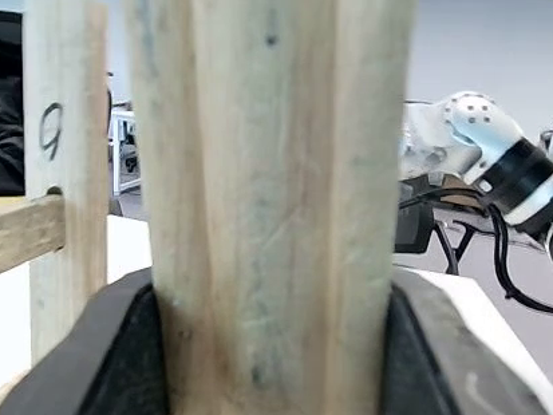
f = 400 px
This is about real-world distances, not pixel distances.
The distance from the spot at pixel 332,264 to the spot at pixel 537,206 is 33.3 centimeters.
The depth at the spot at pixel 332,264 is 7.0 centimeters.
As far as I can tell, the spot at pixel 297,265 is 6.9 centimeters from the camera.
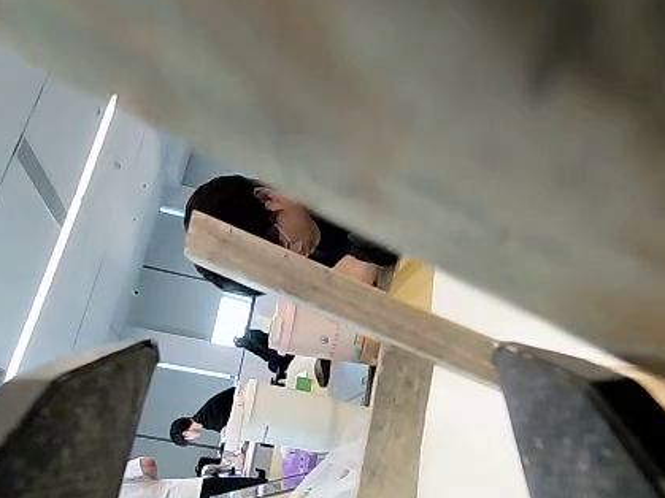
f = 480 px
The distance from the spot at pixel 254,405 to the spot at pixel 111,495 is 55.8 centimeters.
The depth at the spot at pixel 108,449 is 7.3 centimeters.
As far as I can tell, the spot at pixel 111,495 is 7.1 centimeters from the camera.
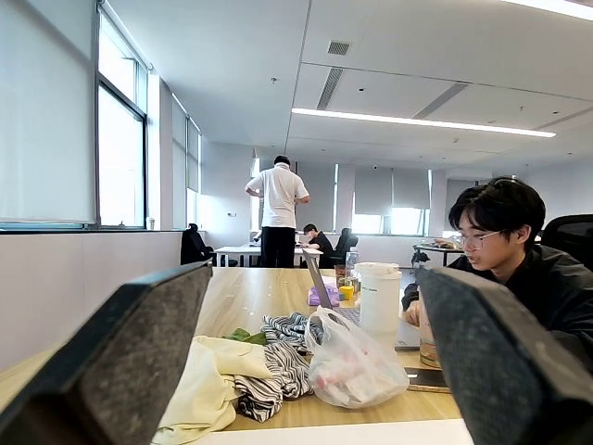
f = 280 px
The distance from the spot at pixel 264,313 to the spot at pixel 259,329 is 13.1 centimeters.
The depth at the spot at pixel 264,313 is 81.1 centimeters.
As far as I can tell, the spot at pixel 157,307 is 6.5 centimeters from the camera.
